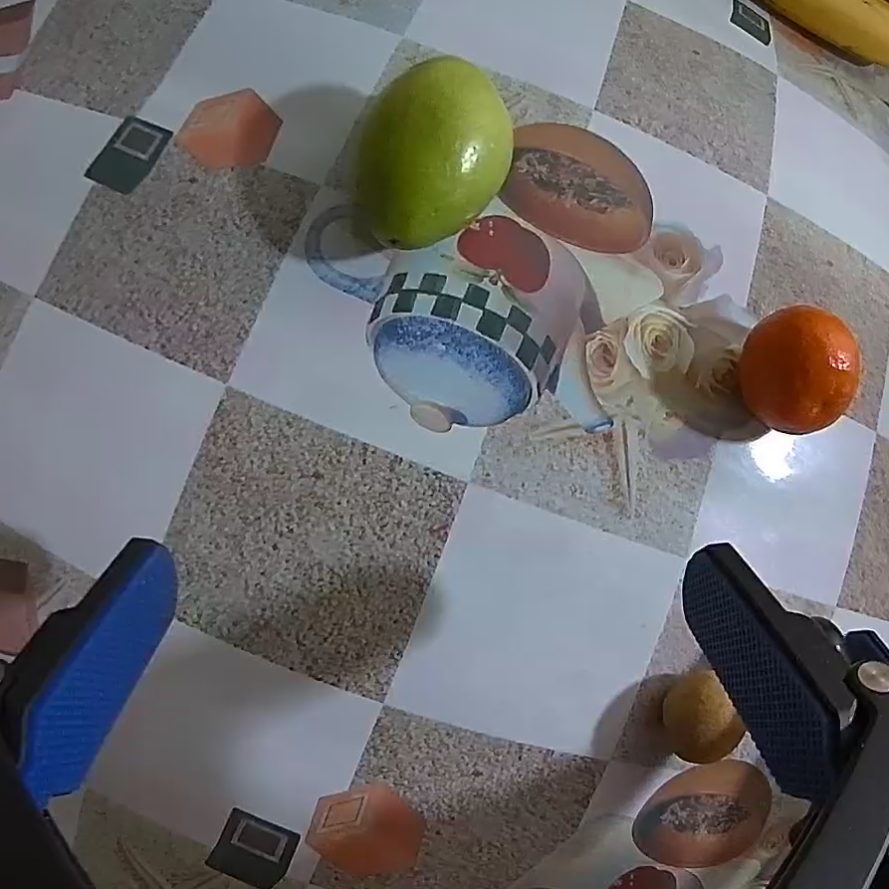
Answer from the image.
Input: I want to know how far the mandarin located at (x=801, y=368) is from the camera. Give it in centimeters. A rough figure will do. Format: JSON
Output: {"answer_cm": 14}
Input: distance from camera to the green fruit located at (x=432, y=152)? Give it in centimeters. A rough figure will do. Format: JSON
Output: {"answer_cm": 14}
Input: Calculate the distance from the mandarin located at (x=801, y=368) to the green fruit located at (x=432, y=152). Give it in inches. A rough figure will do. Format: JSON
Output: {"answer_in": 4}
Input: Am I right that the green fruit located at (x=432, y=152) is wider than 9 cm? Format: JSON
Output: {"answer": false}
